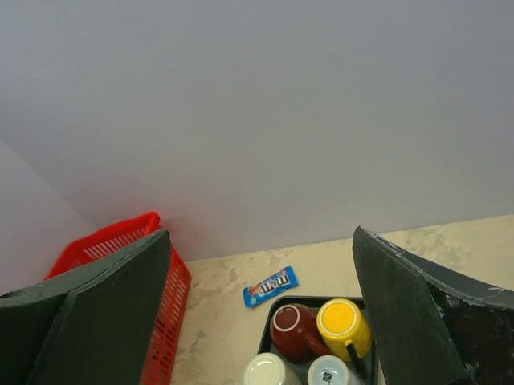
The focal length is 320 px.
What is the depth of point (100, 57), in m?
0.622
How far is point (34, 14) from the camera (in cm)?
59.4
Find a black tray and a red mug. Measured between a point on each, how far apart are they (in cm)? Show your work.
Black tray: pixel (265, 346), depth: about 66.8 cm
Red mug: pixel (297, 338), depth: about 59.7 cm
Offset across the image: about 7.8 cm
Depth offset = 66.8 - 59.7 = 7.1 cm
Straight-line distance = sqrt(offset across the image^2 + depth offset^2) = sqrt(7.8^2 + 7.1^2) = 10.5 cm
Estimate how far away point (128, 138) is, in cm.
73.8
